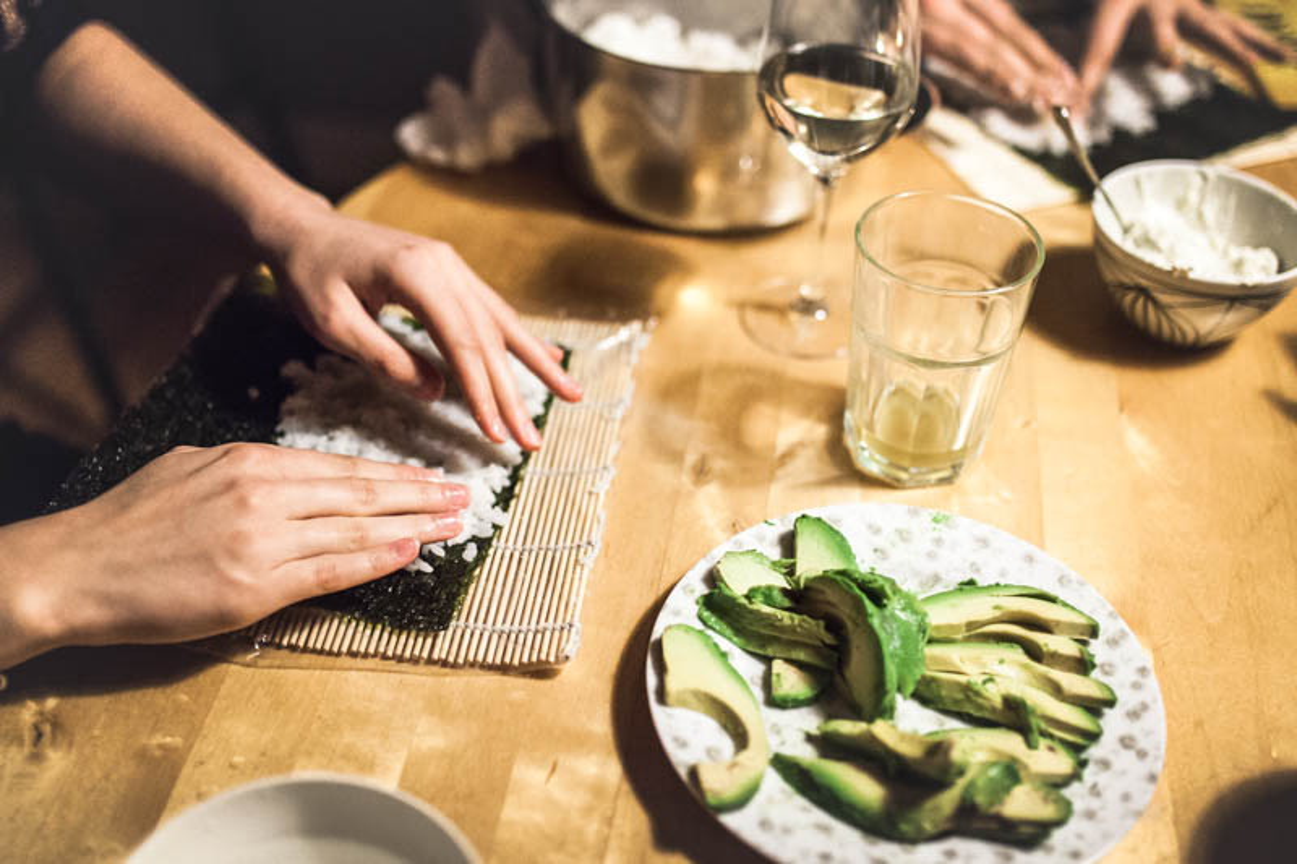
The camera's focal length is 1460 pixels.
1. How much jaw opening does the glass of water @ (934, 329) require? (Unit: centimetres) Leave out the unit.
8.3
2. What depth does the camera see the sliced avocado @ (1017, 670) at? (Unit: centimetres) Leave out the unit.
62.1
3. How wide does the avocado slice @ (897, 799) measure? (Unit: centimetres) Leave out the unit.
2.2
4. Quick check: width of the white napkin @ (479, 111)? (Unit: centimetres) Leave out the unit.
9.9
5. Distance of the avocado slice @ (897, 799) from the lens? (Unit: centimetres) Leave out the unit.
58.3
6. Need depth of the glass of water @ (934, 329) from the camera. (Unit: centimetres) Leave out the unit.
75.2
